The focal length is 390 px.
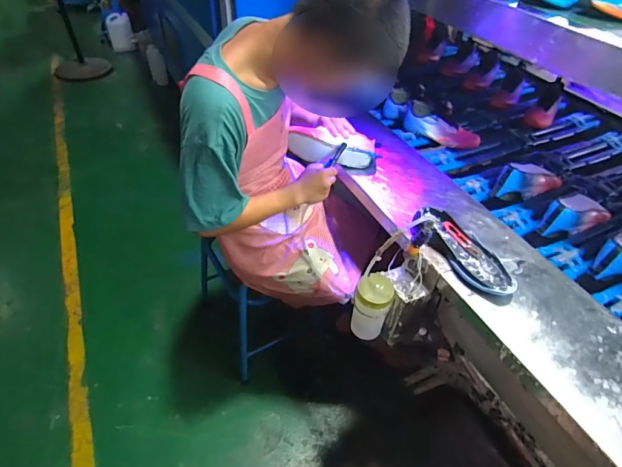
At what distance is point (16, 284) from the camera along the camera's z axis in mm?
1596

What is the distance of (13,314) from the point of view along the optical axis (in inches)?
59.80

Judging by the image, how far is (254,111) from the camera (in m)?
0.77

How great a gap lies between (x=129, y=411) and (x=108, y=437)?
89mm

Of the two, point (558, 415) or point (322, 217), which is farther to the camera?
point (322, 217)

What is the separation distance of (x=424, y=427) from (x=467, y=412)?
0.16m

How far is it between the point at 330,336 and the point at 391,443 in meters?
0.41

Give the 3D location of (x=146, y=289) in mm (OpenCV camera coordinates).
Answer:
(-705, 239, 1667)

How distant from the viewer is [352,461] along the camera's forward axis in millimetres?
1299

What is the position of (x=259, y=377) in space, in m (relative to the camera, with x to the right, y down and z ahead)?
(-0.186, 0.517, 1.401)

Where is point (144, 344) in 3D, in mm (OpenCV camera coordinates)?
(-627, 419, 1471)

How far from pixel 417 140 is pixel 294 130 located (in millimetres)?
496

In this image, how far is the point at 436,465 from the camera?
1.36 meters

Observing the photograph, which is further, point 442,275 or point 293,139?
point 293,139

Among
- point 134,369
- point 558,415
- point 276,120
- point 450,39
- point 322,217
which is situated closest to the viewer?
point 558,415

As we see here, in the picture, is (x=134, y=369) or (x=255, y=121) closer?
(x=255, y=121)

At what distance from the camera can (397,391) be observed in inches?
55.69

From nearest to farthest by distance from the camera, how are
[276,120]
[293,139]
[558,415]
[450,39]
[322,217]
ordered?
[558,415] < [276,120] < [293,139] < [322,217] < [450,39]

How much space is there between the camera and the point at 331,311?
147.8cm

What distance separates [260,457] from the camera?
4.067ft

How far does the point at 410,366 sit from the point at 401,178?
2.500 feet

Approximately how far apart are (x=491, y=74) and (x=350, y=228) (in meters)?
1.06

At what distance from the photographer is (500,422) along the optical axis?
2.998 ft
